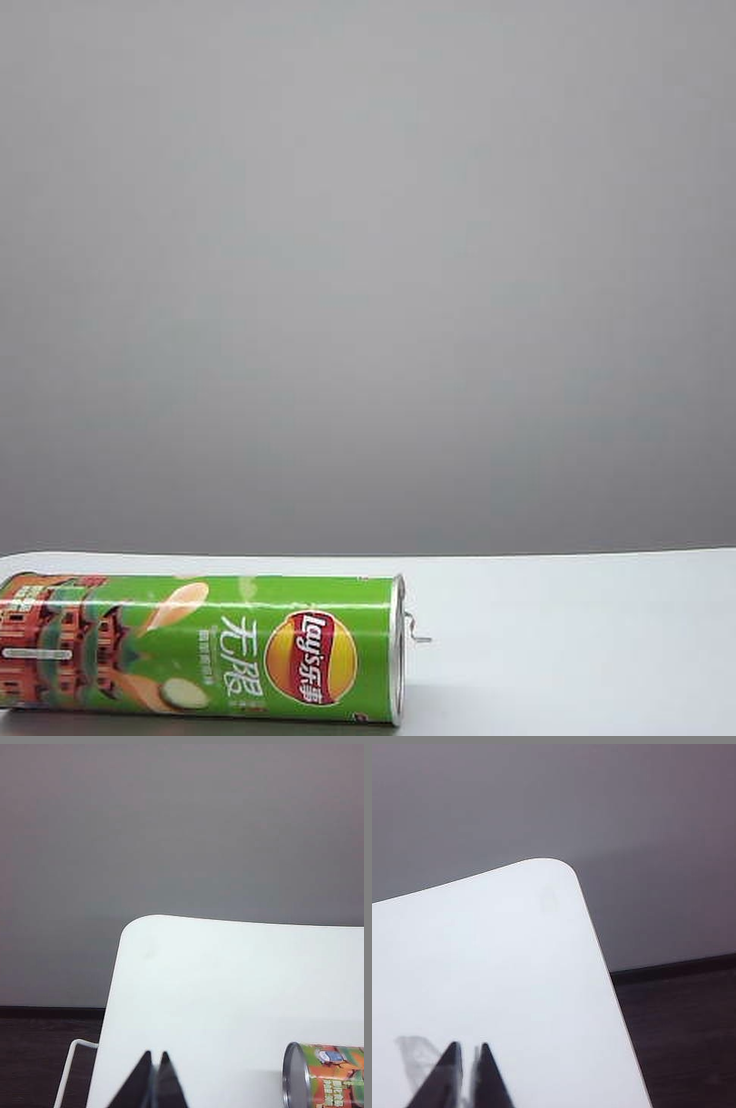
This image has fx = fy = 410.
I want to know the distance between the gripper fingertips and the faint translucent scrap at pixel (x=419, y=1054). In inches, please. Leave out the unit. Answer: 10.4
